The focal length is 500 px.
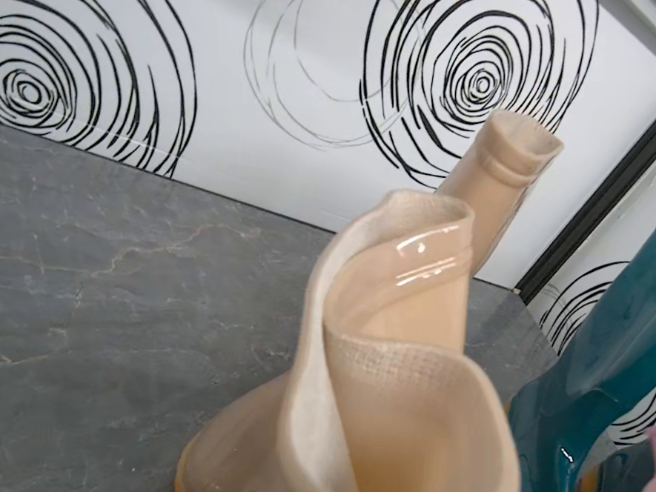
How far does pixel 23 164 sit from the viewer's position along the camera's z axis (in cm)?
50.2

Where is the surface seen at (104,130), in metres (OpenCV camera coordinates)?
(-0.235, -0.111, 0.596)

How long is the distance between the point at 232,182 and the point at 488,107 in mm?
350

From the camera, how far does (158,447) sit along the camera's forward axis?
34.3 cm

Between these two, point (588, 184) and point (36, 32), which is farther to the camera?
point (588, 184)

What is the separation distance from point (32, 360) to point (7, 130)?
263 millimetres

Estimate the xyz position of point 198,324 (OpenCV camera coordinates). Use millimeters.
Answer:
(-109, 67, 444)

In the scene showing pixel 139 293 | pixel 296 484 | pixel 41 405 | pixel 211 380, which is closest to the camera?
pixel 296 484

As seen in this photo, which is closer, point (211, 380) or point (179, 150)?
point (211, 380)

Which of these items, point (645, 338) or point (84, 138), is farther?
point (84, 138)

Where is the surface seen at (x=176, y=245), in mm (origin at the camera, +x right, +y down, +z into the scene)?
(-144, 4, 514)

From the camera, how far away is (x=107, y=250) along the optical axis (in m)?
0.464

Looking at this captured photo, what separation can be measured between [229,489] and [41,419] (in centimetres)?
12.5

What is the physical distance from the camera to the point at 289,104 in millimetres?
624

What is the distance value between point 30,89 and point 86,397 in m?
0.344

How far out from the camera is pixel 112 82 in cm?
57.5

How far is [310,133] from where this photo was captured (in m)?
0.650

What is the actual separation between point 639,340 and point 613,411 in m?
0.061

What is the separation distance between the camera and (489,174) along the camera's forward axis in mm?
259

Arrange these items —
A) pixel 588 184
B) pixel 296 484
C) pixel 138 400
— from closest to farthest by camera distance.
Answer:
1. pixel 296 484
2. pixel 138 400
3. pixel 588 184

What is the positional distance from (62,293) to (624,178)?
0.779 m

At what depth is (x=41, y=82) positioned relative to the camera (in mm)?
561

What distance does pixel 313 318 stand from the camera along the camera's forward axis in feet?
0.349
